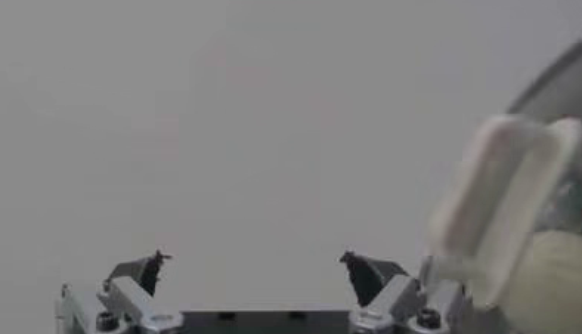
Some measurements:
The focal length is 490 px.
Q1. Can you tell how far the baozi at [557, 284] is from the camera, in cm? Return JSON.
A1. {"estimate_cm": 33.8}

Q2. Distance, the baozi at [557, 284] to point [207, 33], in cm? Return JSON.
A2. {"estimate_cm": 47.0}

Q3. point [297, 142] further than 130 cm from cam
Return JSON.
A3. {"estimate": false}

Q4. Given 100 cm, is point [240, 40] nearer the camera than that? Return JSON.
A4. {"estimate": true}

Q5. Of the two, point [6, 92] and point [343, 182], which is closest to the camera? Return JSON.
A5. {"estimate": "point [6, 92]"}

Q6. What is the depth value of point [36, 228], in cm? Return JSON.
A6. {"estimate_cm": 53.6}

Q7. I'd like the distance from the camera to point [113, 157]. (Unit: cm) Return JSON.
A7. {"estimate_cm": 56.9}

